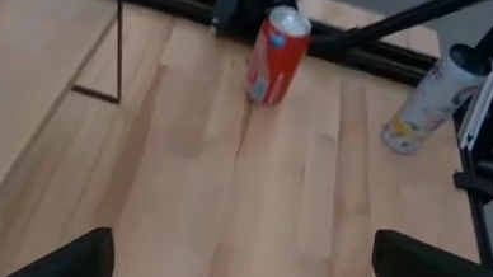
- After mirroring the image left-to-right, would the red can at pixel (282, 42) sit to the right or left of the white can at pixel (451, 81)?
= right
- If the white can at pixel (451, 81) and the red can at pixel (282, 42) traded places, would the white can at pixel (451, 81) end up to the left or right of the red can at pixel (282, 42)?
= left
